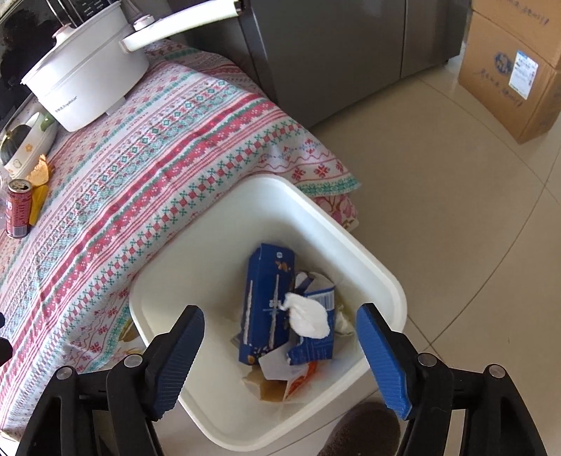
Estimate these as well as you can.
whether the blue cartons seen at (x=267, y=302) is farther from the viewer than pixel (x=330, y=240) yes
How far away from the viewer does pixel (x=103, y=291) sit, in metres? 0.200 metres
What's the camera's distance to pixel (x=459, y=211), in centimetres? 43.3 centimetres
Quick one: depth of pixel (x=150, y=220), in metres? 0.213 metres
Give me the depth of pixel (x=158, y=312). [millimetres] 257 millimetres
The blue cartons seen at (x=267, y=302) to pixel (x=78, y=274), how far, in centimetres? 25.0 centimetres
